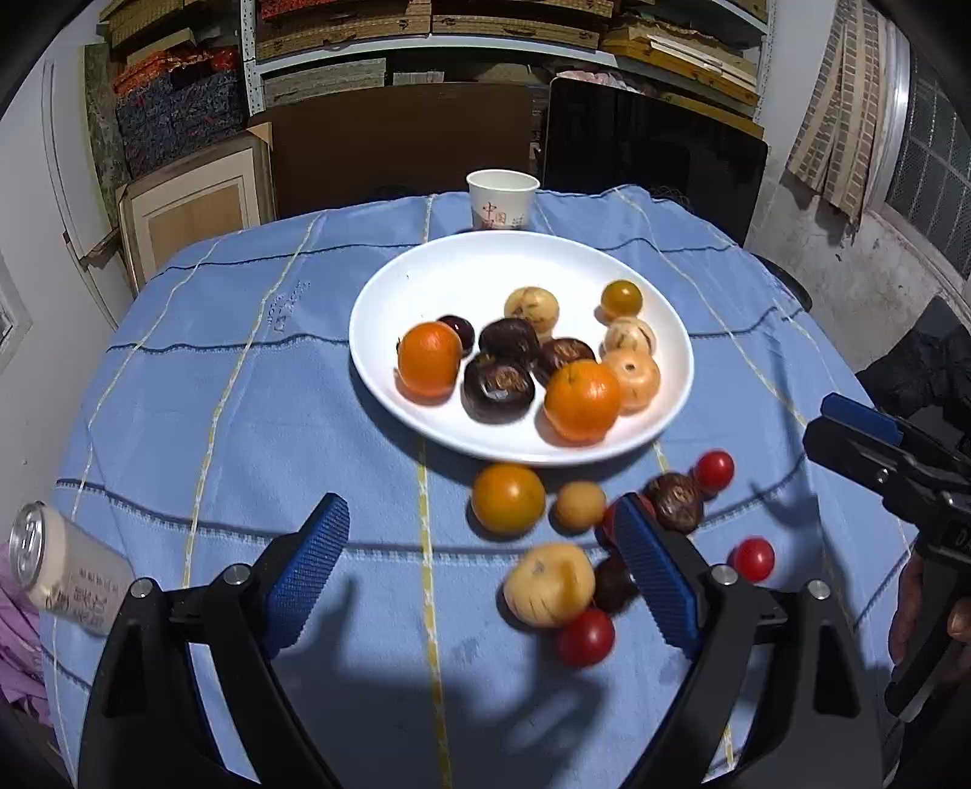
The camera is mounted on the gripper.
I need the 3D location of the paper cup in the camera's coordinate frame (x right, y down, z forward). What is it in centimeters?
(2.0, -19.1, 31.2)

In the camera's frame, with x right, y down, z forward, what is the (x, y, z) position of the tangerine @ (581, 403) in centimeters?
(5.6, 0.2, 19.9)

